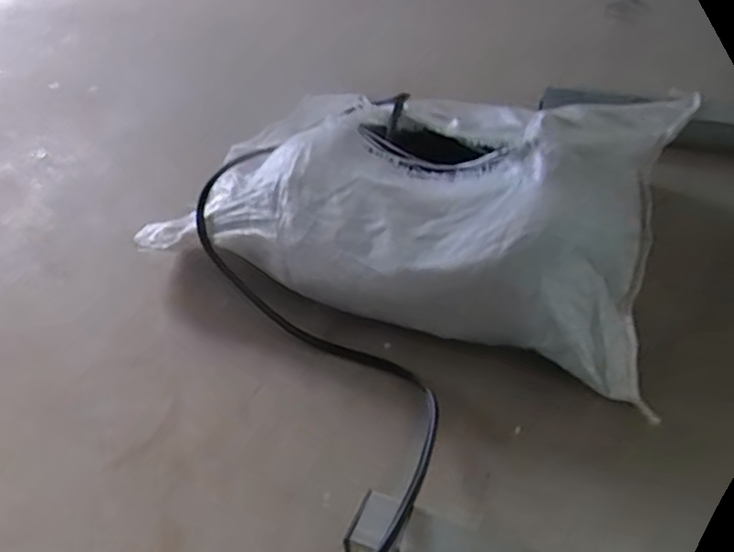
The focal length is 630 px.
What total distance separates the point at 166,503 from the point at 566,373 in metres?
0.413

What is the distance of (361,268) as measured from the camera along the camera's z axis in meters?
0.670

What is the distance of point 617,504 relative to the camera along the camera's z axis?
0.554m

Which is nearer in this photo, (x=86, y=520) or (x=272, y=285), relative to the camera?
(x=86, y=520)

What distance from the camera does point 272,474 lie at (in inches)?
24.19

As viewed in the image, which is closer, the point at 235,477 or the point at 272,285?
the point at 235,477

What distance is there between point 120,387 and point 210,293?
14.5 cm

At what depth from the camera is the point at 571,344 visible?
0.616 metres

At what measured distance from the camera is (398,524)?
51.2cm

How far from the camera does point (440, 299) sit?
63.5 cm

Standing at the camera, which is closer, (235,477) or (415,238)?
(235,477)

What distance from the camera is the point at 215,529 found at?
0.584m

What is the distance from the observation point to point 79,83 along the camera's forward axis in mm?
1294

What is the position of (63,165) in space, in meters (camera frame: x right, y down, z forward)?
(-0.522, -0.189, 1.087)

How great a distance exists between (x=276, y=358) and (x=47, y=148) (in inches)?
27.16

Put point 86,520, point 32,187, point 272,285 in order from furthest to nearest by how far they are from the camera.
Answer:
point 32,187, point 272,285, point 86,520

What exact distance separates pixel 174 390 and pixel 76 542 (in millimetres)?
174

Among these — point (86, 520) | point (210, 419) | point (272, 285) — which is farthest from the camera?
point (272, 285)

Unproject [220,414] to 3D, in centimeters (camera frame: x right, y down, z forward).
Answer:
(-15.6, 14.7, 67.2)

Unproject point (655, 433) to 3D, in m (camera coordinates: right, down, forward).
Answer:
(0.271, 0.148, 0.593)

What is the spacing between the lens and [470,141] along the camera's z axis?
0.742 meters

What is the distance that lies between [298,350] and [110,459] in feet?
0.738

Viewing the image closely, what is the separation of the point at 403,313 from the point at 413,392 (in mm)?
85
